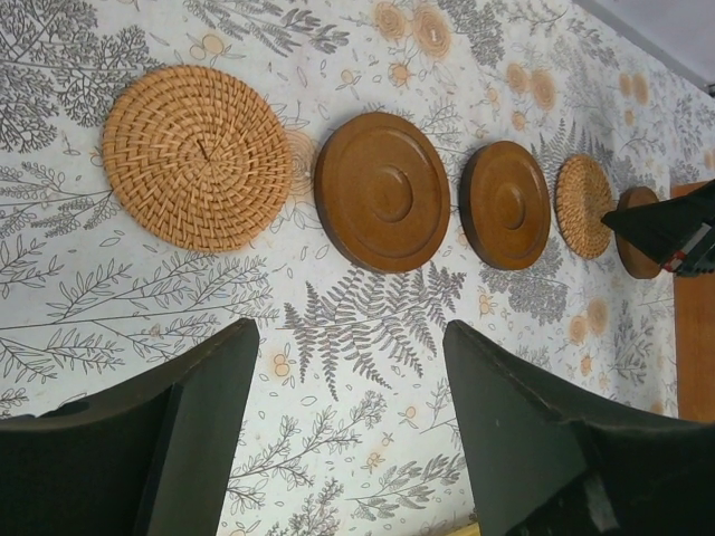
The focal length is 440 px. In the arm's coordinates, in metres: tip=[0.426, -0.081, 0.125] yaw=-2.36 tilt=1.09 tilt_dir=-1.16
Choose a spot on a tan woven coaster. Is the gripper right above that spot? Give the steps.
Tan woven coaster: pixel (197, 151)
Going straight down, the gripper lands at: (236, 322)
Gap right in the picture ≈ -0.028 m
Gap up in the picture ≈ 0.090 m
Picture right, in the arm's axes = (cos(yaw), sin(yaw)) = (cos(-2.36), sin(-2.36)) = (-0.710, -0.704)
Picture up, in the arm's axes = (-sin(yaw), cos(yaw)) = (0.704, -0.710)
Move = gap right × picture right + gap up × picture up = -0.028 × (-0.710, -0.704) + 0.090 × (0.704, -0.710) = (0.083, -0.044) m
New position = tip + move = (0.426, -0.081) + (0.083, -0.044) = (0.509, -0.125) m
Length of the move = √(0.083² + (-0.044)²) = 0.094 m
Lined up (within 0.02 m)? 0.094 ≥ 0.02, so no
